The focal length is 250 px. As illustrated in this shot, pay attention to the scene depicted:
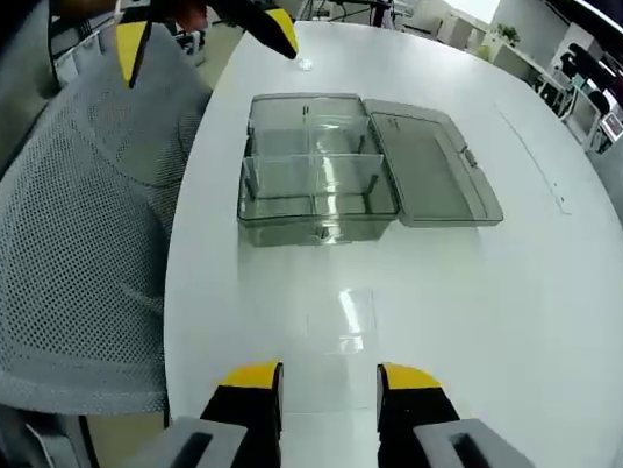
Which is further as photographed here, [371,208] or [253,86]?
[253,86]

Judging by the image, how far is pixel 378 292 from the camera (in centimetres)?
18.9

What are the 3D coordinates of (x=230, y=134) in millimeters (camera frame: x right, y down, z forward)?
(-98, -123, 271)

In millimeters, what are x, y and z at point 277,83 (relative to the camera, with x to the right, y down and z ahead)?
(-56, -240, 334)

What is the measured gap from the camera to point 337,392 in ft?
0.497

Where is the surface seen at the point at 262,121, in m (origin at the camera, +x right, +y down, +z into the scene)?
(-0.057, -0.131, 0.260)

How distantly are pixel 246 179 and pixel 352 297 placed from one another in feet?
0.412

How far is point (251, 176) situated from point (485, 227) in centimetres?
24.9

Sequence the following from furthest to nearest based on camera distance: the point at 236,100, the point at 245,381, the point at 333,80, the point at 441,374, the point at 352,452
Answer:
the point at 333,80 > the point at 236,100 > the point at 441,374 > the point at 352,452 > the point at 245,381

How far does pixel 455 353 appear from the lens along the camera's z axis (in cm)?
16.4

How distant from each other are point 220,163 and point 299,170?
0.106 meters

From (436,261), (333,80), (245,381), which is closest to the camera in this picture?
(245,381)

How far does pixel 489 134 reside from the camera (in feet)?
1.057

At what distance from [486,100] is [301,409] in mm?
657

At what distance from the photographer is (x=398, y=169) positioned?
0.216m

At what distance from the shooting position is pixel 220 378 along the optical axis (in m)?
0.152

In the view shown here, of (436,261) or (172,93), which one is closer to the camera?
(436,261)

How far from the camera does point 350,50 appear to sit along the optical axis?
0.431 m

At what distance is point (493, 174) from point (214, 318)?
380 millimetres

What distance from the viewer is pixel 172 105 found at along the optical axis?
0.265 metres

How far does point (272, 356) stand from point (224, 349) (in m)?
0.037

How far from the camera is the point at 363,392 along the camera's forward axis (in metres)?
0.151

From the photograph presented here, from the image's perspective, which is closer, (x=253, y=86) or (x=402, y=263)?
(x=402, y=263)
